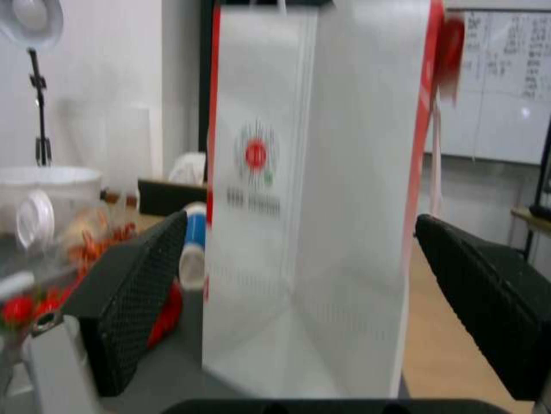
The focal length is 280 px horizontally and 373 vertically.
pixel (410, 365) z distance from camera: 32.8 cm.
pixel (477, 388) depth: 30.2 cm.
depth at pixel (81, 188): 60.6 cm.
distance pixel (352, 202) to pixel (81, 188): 62.6 cm.
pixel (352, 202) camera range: 20.0 cm.
